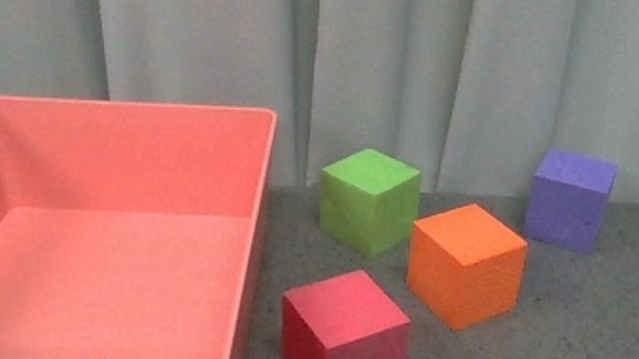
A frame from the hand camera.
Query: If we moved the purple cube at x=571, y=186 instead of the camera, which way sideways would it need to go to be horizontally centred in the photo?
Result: left
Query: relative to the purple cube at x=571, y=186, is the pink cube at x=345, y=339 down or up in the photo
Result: down
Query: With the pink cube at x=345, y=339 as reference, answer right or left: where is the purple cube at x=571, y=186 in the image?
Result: right
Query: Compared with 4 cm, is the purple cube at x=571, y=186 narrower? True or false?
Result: false
